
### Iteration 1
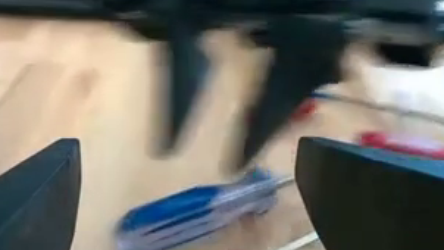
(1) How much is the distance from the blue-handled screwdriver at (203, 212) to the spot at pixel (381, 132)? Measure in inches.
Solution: 7.4
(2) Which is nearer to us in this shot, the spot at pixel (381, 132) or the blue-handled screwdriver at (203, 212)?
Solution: blue-handled screwdriver at (203, 212)
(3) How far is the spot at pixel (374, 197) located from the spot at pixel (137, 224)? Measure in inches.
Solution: 8.4

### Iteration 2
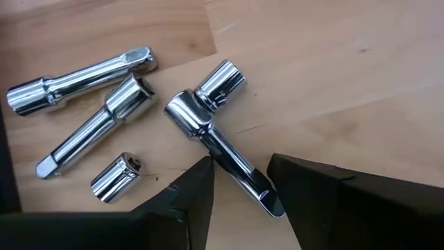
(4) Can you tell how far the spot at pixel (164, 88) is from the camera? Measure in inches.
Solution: 4.4
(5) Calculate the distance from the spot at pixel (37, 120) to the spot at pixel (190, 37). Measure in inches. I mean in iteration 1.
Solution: 7.9
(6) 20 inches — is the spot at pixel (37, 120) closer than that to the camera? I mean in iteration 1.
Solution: Yes.
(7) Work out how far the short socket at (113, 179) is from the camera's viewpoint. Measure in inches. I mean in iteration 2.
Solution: 4.1
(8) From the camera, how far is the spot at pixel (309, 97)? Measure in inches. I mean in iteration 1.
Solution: 9.5
